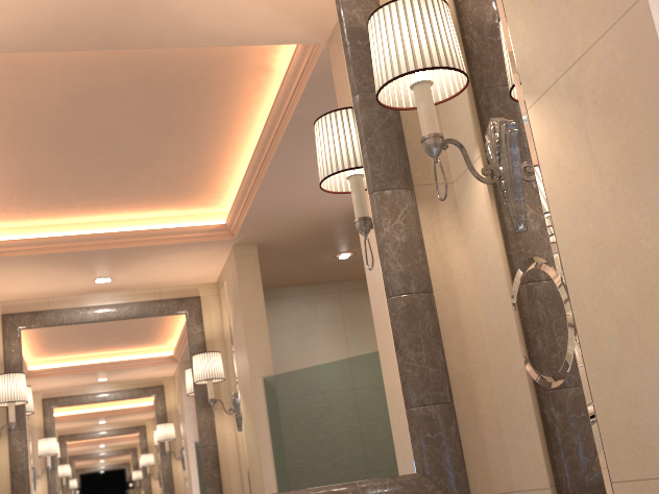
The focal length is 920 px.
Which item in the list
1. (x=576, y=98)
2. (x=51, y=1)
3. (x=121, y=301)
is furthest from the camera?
(x=51, y=1)

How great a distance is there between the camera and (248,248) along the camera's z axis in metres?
1.81

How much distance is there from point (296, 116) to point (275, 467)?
2.33 ft

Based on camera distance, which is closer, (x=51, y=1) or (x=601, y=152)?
(x=601, y=152)

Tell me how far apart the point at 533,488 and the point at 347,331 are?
449 millimetres

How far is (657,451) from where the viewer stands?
4.42 feet

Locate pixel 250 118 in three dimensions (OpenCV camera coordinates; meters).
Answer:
(-0.16, -0.26, 1.89)

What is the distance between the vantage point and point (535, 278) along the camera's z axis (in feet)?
5.41

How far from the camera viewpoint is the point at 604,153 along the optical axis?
141cm

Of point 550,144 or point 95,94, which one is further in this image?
point 95,94

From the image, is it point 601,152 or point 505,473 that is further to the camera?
point 505,473

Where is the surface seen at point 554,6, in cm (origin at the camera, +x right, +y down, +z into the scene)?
(37, -39, 152)

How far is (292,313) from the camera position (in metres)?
1.79

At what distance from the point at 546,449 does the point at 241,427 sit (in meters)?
0.55

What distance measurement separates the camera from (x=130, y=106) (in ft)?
6.02

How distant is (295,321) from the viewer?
1.79 m

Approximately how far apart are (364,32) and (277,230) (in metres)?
0.49

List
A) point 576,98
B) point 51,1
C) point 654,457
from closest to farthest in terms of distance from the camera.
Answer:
point 654,457, point 576,98, point 51,1

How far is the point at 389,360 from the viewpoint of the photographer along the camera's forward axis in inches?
71.2

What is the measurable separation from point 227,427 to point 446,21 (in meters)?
0.85

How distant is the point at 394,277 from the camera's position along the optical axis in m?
1.84

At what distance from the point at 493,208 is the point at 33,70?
0.94 metres

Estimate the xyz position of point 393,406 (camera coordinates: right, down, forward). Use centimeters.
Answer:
(12, 31, 178)
